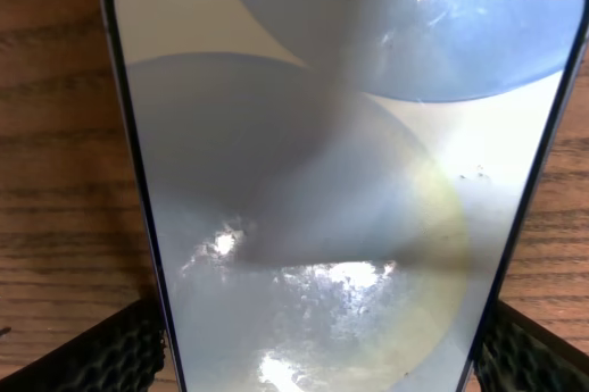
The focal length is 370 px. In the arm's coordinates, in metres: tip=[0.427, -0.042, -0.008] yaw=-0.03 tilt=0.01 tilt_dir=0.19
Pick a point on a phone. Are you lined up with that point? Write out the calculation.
Phone: pixel (343, 107)
Spot straight below the gripper: (300, 318)
Error right in the picture: about 0.006 m
Error up in the picture: about 0.057 m
Picture right, in the arm's axes = (cos(yaw), sin(yaw)) = (cos(-0.03), sin(-0.03)) = (1.000, -0.030)
Picture up, in the arm's axes = (-sin(yaw), cos(yaw)) = (0.030, 1.000)
Move = error right * picture right + error up * picture up = 0.006 * (1.000, -0.030) + 0.057 * (0.030, 1.000) = (0.008, 0.057) m
New position = tip + move = (0.427, -0.042) + (0.008, 0.057) = (0.435, 0.015) m
Length of the move = sqrt(0.008^2 + 0.057^2) = 0.058 m
Lined up (within 0.02 m)? 0.058 >= 0.02, so no
